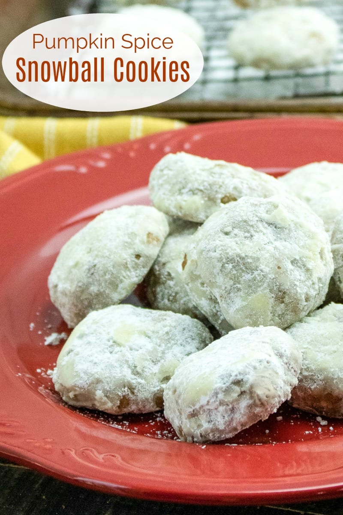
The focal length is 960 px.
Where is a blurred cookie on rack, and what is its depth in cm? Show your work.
Pixel: (284, 38)
Edge pixels: (227, 43), (338, 34)
Span in pixels = sqrt((338 - 227)^2 + (43 - 34)^2) = 111 px
Real span: about 5.3 cm
Depth = focal length * real span / span in pixels = 960 * 5.3 / 111 = 45.8 cm
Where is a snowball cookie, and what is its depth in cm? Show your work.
Pixel: (125, 358)
Edge pixels: (55, 386), (203, 326)
Span in pixels = sqrt((203 - 55)^2 + (386 - 326)^2) = 160 px
Real span: about 4.5 cm
Depth = focal length * real span / span in pixels = 960 * 4.5 / 160 = 27.0 cm
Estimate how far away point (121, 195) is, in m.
0.361
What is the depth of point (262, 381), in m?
0.245
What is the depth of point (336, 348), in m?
0.264
